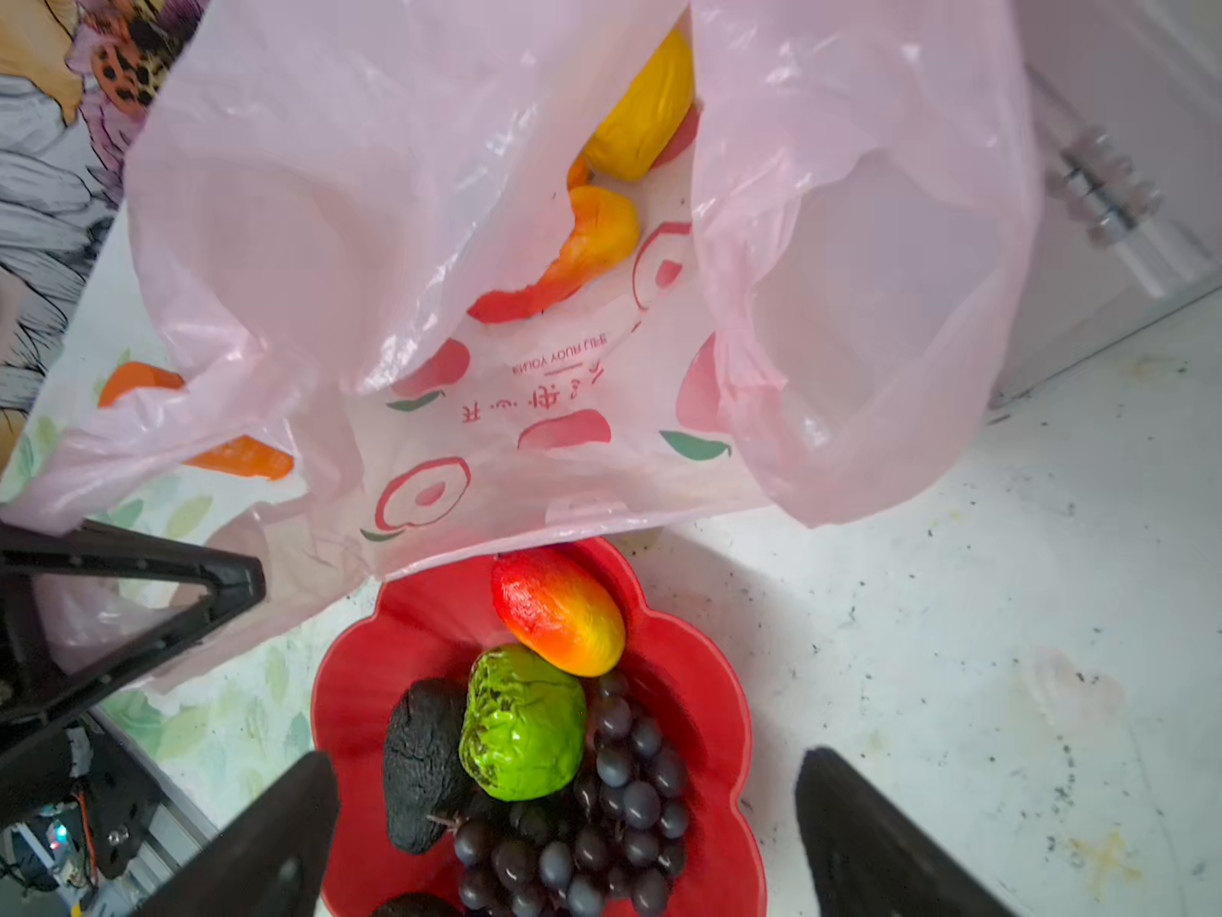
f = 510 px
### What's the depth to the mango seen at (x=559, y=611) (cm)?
Around 24.7 centimetres

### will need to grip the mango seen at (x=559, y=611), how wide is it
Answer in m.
Around 0.045 metres

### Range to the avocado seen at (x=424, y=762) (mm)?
Around 278 millimetres

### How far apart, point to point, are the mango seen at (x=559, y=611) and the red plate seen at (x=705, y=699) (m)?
Around 0.085 metres

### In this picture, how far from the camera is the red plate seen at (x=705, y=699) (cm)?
Around 25.6 centimetres

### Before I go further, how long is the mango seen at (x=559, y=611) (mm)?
Around 77 millimetres

